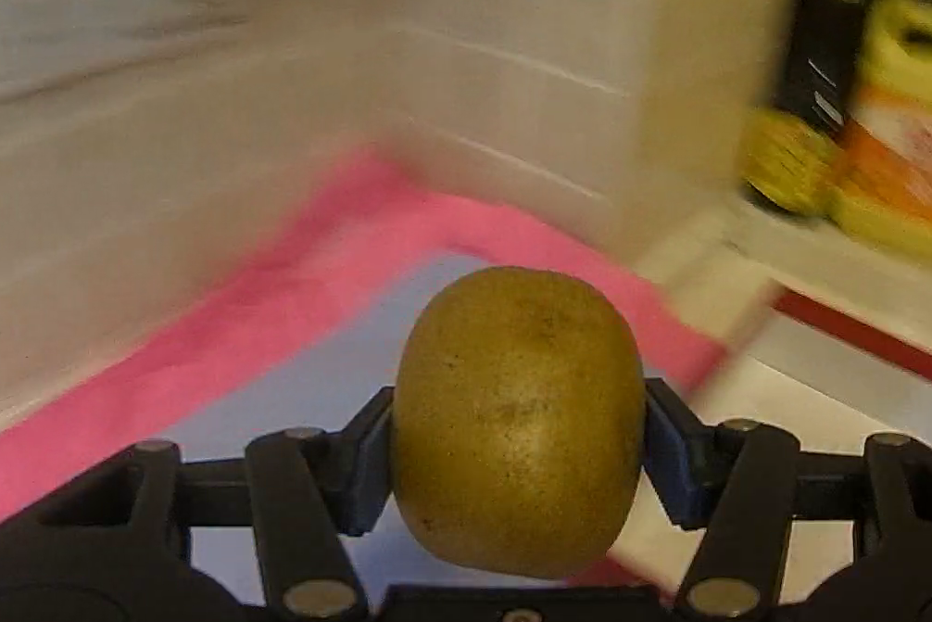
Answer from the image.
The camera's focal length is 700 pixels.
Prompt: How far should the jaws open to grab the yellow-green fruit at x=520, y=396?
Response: About 4.8 centimeters

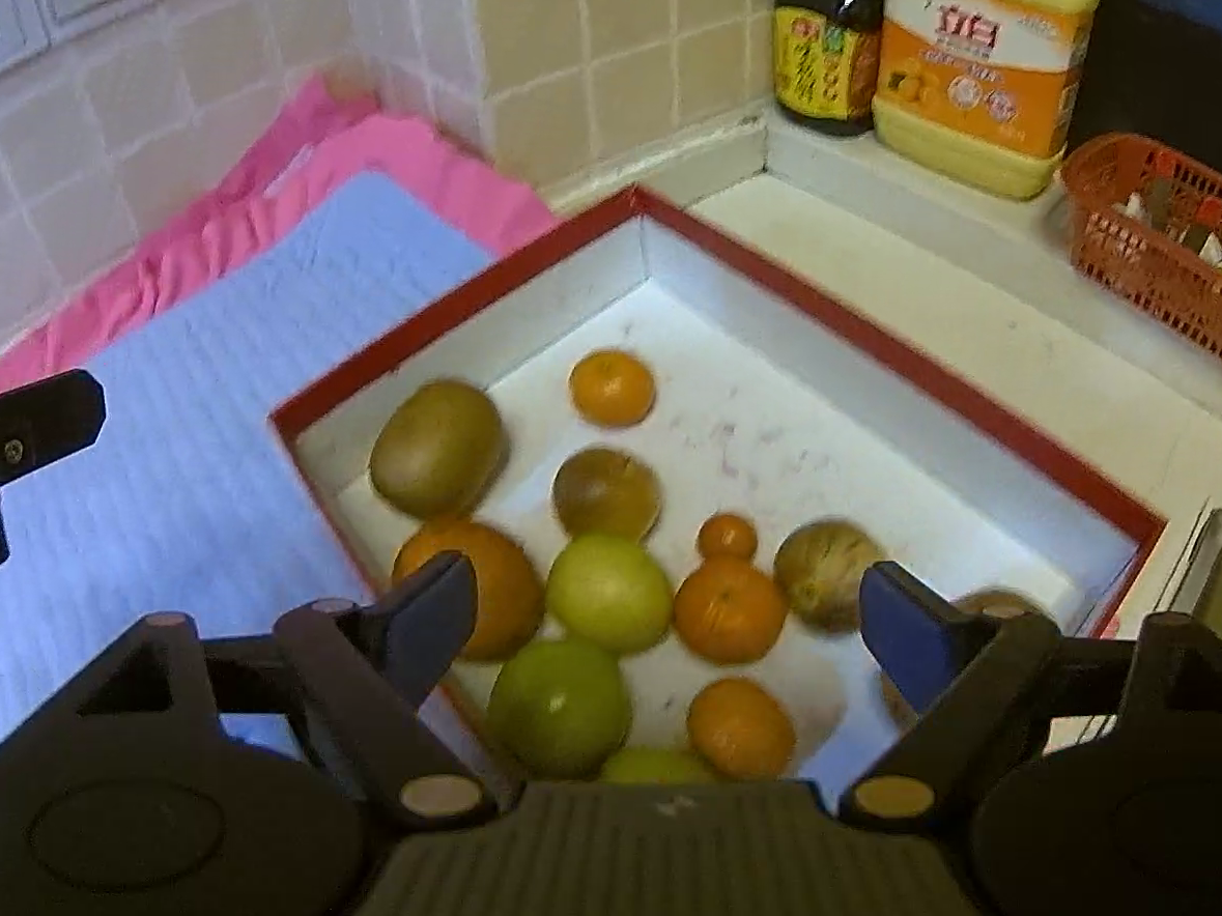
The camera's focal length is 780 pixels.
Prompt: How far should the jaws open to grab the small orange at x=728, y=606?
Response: About 4.2 centimeters

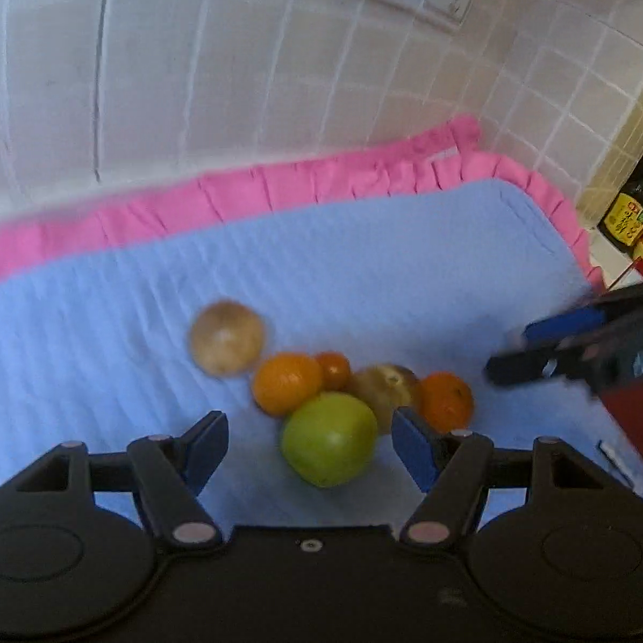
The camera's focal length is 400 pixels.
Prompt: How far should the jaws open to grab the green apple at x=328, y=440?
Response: About 4.8 centimeters

